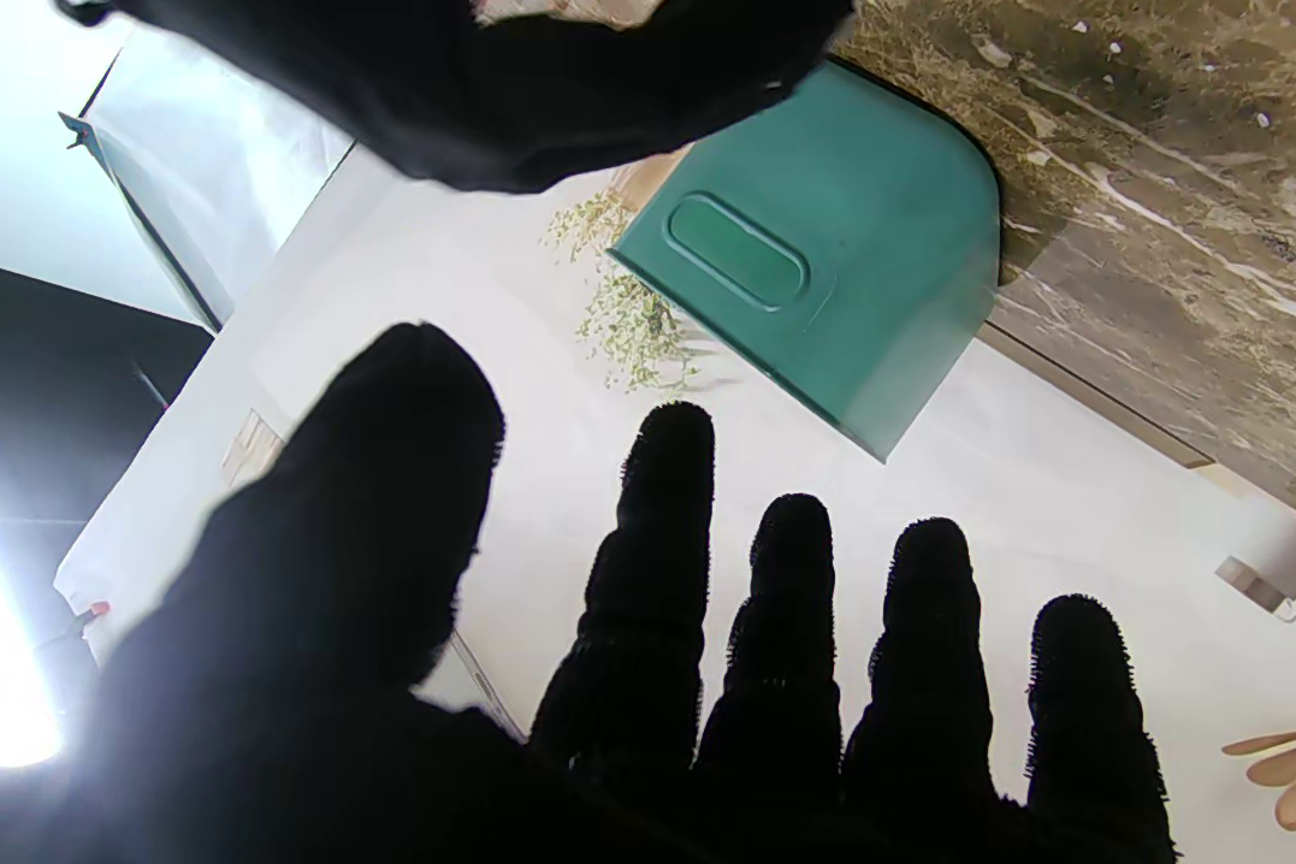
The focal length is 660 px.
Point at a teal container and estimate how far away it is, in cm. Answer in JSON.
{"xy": [812, 236], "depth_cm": 30.4}
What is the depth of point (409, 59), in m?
0.132
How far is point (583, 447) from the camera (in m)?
0.790
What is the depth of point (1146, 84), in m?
0.206
